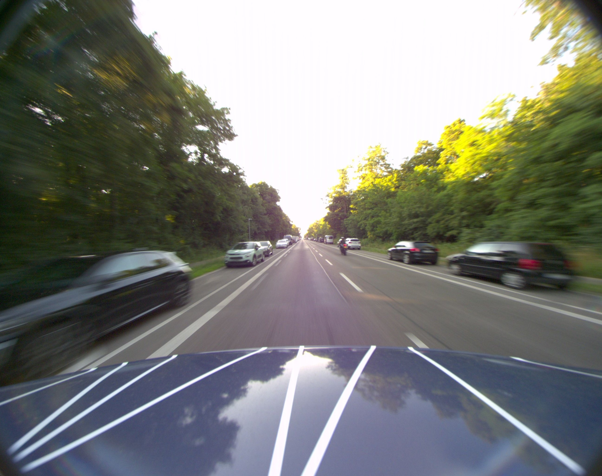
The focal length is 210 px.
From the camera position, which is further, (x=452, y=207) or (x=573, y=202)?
(x=452, y=207)

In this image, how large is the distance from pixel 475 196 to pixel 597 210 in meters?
11.7

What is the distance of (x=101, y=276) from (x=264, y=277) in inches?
248

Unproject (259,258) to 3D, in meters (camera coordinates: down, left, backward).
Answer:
(1.12, 2.73, -13.46)

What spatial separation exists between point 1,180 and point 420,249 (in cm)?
1604

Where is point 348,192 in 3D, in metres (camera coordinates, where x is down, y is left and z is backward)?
(-13.91, -13.52, -61.25)

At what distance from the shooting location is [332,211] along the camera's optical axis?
224 feet

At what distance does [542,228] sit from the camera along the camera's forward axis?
12221 mm

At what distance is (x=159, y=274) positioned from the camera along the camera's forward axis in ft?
16.3

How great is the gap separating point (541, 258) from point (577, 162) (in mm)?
10047

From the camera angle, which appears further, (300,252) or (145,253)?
(300,252)

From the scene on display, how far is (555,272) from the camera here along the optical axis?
5870 millimetres

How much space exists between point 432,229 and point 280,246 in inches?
865

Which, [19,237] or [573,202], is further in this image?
[573,202]

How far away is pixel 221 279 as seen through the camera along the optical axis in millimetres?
9531

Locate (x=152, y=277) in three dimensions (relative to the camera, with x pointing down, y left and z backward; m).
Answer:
(0.80, 3.25, -4.60)

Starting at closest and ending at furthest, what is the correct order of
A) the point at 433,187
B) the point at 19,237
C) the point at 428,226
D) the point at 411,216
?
the point at 19,237 < the point at 428,226 < the point at 411,216 < the point at 433,187

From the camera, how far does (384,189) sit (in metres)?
35.6

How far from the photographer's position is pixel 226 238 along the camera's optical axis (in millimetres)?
26135

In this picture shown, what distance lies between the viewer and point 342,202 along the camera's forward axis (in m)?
65.6

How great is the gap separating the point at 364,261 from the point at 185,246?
1630cm

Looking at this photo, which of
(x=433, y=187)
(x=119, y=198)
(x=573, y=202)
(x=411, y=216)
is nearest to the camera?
(x=573, y=202)

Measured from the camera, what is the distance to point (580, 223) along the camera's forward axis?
1058 centimetres
